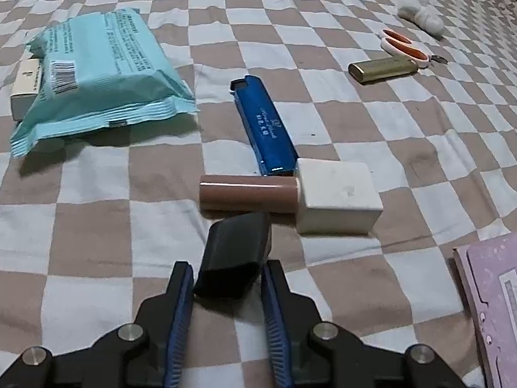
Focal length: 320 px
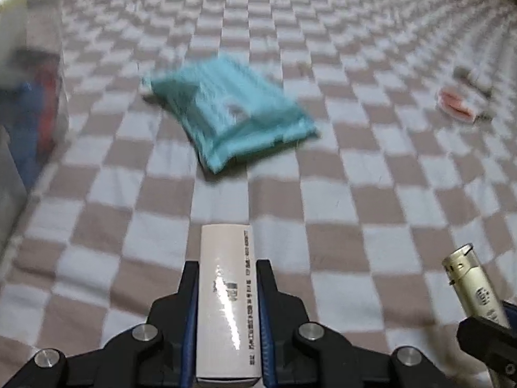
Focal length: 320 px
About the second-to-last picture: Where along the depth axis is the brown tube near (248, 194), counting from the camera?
approximately 5.6 in
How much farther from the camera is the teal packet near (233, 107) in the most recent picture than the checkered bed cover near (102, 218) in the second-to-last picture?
3.8 in
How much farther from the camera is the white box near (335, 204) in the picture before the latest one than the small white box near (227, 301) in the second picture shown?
1.5 in
